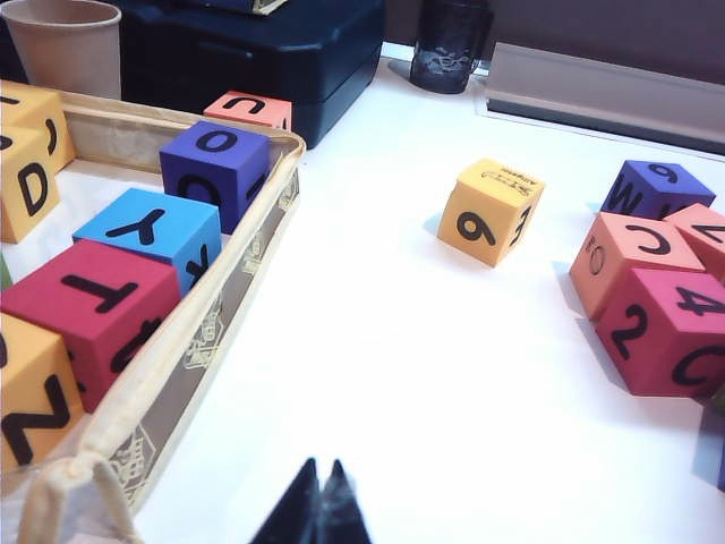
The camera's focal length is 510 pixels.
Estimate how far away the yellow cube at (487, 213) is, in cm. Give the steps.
True span ≈ 6.7 cm
Edge pixels: (469, 254), (508, 167)
Span in the image = sqrt((508 - 469)^2 + (254 - 167)^2) = 95 px
Depth = focal length * true span / span in the image = 510 * 6.7 / 95 = 36.0 cm
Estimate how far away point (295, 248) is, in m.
0.342
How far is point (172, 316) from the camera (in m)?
0.212
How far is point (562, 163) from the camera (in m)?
0.517
